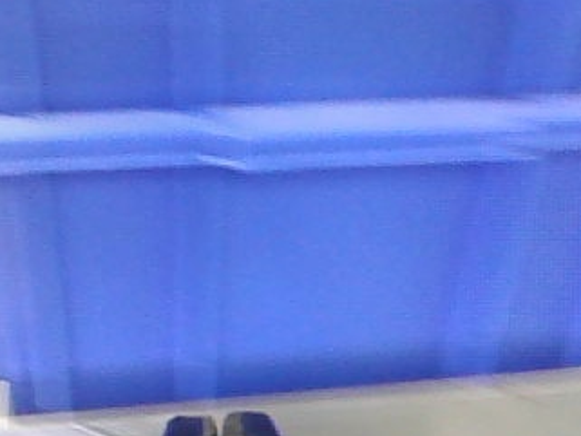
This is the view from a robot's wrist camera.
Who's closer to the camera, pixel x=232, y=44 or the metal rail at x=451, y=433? pixel x=232, y=44
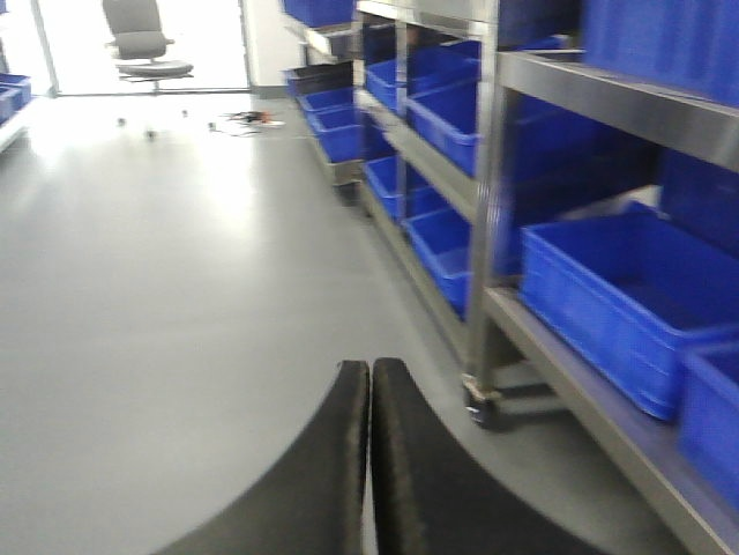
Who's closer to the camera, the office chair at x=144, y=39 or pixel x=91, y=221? pixel x=91, y=221
